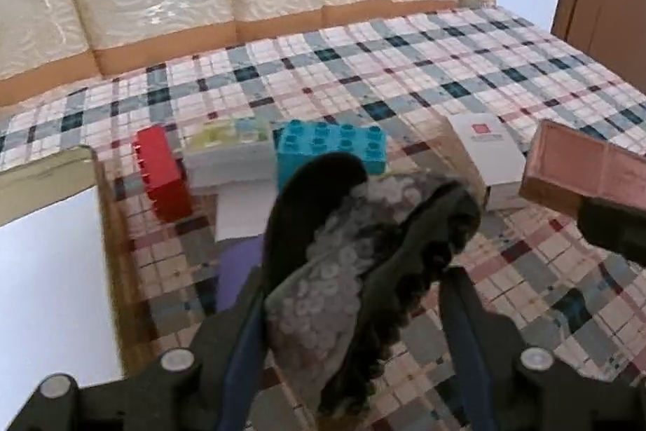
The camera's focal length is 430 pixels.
Suppose both were swapped for identical balls at the same spots. Which ball would appear larger, the purple block located at (239, 255) or the shoe? Answer: the shoe
If a lamp at the camera lit two equally pale objects, which would get less light, the purple block located at (239, 255) or the shoe? Answer: the purple block
From the camera's view, to catch the purple block located at (239, 255) before it topples sideways into the shoe, put the support on its left or right side? Answer: right
Does nudging the shoe on its left side, as the camera sees it, move it farther or closer, relative to the purple block located at (239, 255)? Answer: farther
Which has less clearance from the photo's top edge, the shoe or the red block located at (165, 182)? Answer: the red block
